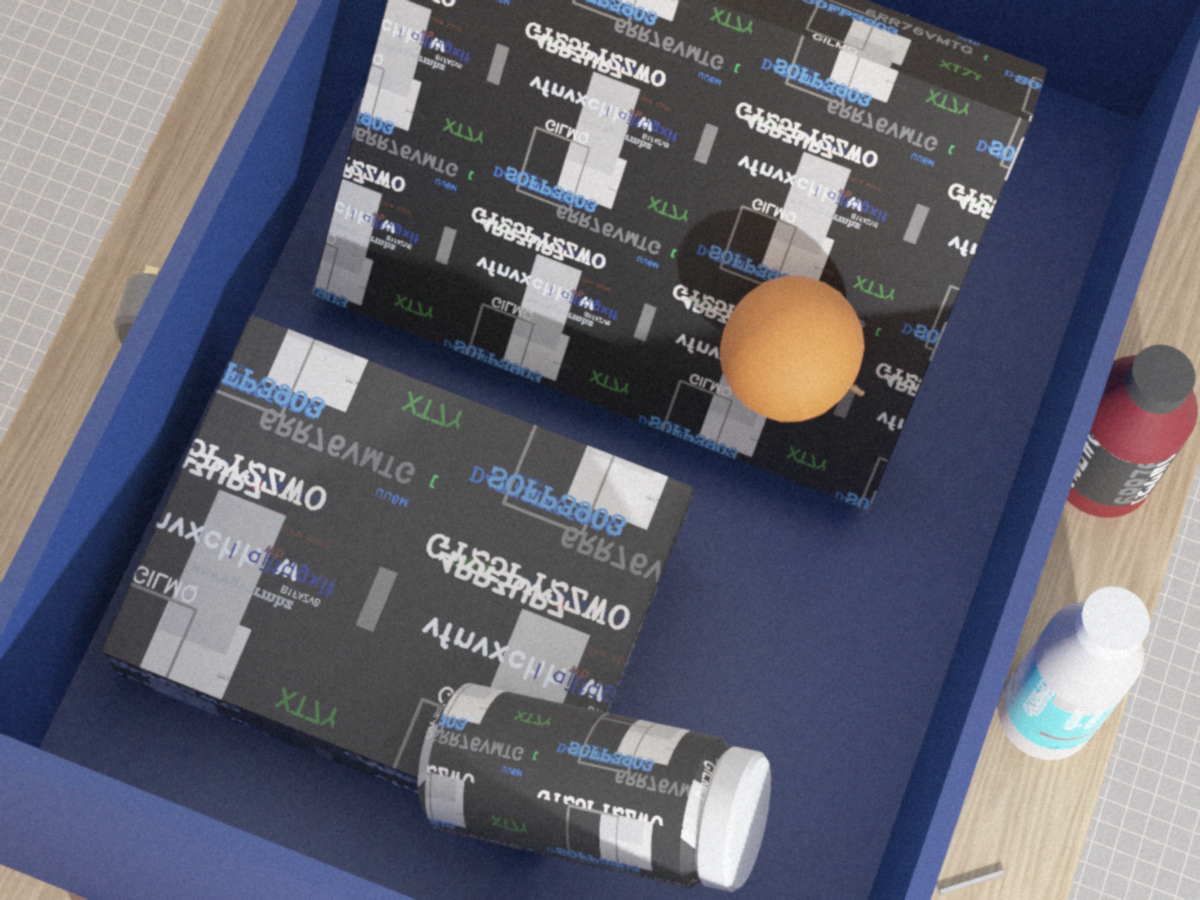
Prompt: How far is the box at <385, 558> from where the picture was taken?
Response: 4.3 feet

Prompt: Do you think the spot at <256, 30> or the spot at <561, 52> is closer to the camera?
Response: the spot at <561, 52>

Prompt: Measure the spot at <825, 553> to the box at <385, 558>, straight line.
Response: 0.8 feet

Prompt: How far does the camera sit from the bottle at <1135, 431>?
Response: 4.5 feet

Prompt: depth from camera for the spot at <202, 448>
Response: 4.4 feet

